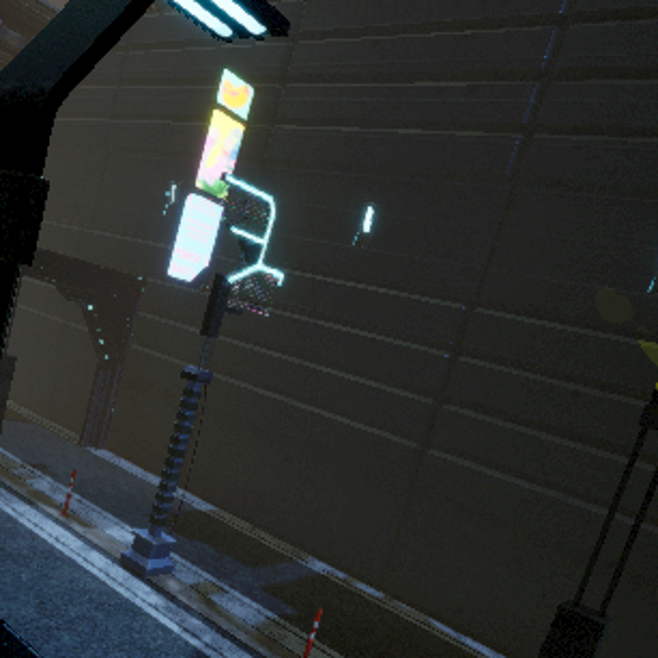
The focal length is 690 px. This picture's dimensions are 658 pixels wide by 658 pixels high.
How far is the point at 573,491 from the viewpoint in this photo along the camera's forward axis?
12.6m

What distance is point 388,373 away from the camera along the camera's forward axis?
48.0 ft

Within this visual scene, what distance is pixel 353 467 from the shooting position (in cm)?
1486

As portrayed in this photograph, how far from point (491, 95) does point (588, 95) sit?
1.70 metres

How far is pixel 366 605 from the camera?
12.9 m

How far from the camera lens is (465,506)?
13.4 meters

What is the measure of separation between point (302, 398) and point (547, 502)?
5.48m

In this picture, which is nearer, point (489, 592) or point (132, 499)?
point (489, 592)

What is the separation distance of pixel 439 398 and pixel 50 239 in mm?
13576

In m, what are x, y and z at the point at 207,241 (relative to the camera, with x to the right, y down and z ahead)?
(-3.03, -2.03, 16.96)

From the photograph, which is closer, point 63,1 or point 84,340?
point 84,340

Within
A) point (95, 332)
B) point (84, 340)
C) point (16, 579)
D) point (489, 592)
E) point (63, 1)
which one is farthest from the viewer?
point (63, 1)

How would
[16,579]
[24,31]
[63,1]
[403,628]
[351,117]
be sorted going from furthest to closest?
[63,1], [24,31], [351,117], [403,628], [16,579]

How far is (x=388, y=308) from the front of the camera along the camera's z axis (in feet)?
48.8

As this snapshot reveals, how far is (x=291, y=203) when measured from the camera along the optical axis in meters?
16.8

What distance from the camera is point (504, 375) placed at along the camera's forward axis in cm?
1348

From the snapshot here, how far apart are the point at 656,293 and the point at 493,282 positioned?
8.68 ft

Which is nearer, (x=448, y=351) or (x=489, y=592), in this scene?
(x=489, y=592)

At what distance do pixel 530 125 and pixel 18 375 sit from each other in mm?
16334

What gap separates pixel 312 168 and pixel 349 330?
398cm

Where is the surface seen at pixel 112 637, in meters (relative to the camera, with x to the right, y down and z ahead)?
(-2.90, 4.18, 8.47)

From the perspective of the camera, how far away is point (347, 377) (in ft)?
49.5

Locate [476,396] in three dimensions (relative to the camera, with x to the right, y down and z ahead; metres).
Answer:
(2.65, 1.37, 13.65)
